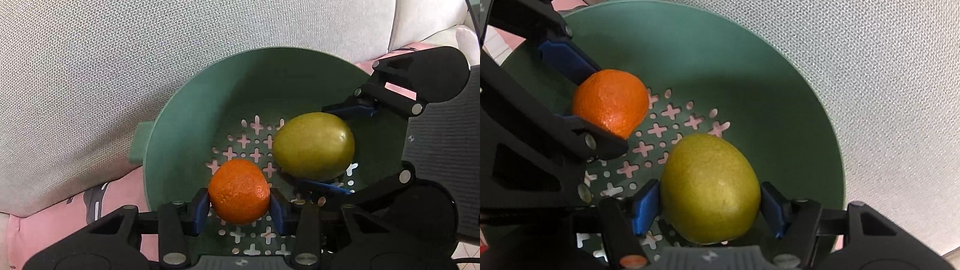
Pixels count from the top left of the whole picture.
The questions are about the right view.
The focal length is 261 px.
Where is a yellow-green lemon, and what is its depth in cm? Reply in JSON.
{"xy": [709, 188], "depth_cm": 11.5}
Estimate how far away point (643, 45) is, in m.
0.182
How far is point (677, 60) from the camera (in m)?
0.197
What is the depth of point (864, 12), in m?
0.155
